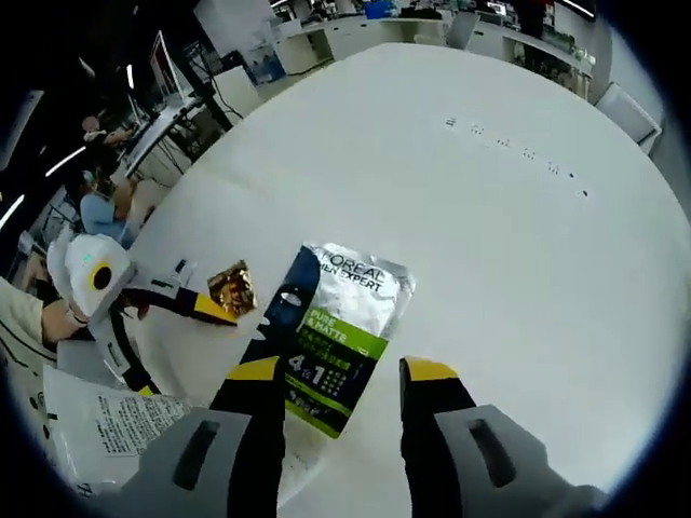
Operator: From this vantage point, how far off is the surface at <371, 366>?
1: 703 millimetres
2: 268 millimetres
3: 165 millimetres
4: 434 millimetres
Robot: 3
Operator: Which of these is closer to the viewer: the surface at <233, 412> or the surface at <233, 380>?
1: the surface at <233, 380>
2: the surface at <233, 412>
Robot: 2
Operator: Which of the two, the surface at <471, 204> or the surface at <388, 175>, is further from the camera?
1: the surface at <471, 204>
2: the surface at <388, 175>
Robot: 2
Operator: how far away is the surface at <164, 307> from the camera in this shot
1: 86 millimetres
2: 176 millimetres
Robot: 2
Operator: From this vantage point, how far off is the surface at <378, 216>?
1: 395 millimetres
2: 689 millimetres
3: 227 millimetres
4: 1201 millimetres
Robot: 3
